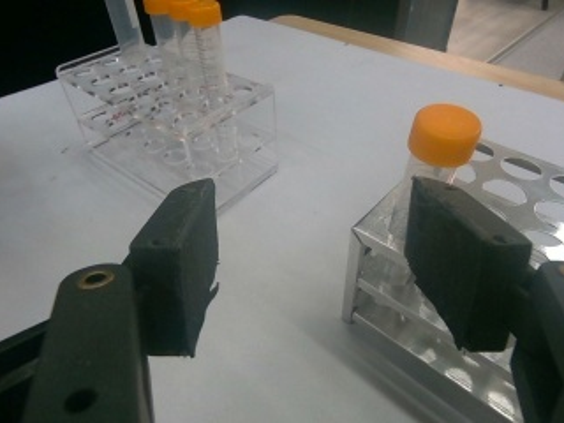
Looking at pixel column 18, row 393 and pixel column 281, row 330, the camera sits closer to pixel column 18, row 393.
The distance between the lens and pixel column 392, row 141 is 33.4 centimetres.
Between pixel column 203, row 36 and pixel column 191, row 272, the distance is 20.8 centimetres.
In this image, the depth of pixel column 307, row 215 is roughly 27.2 centimetres.
Taking depth into account, pixel column 140, row 53 and pixel column 18, row 393 are 31.2 centimetres apart.
